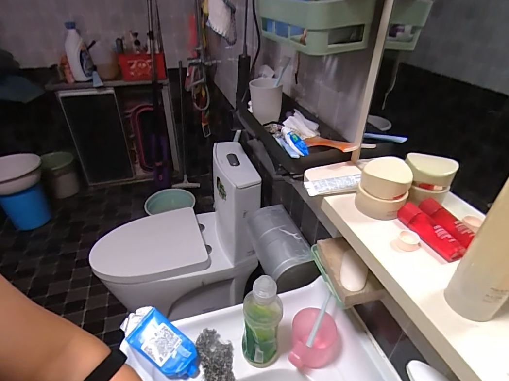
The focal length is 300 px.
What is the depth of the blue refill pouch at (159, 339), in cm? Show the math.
Endpoints: (119, 347), (195, 348)
Real size ≈ 15.4 cm
Size in the image = √((195 − 119)² + (348 − 347)²) = 76 px
Distance from the camera = focal length × real size / size in the image = 300 × 15.4 / 76 = 60.8 cm
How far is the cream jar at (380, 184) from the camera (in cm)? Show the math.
Endpoints: (392, 156), (375, 219)
Real size ≈ 9.0 cm
Size in the image = √((392 − 375)² + (219 − 156)²) = 65 px
Distance from the camera = focal length × real size / size in the image = 300 × 9.0 / 65 = 41.5 cm
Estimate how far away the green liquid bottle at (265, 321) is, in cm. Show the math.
Endpoints: (264, 274), (261, 368)
Real size ≈ 17.7 cm
Size in the image = √((264 − 261)² + (368 − 274)²) = 94 px
Distance from the camera = focal length × real size / size in the image = 300 × 17.7 / 94 = 56.5 cm
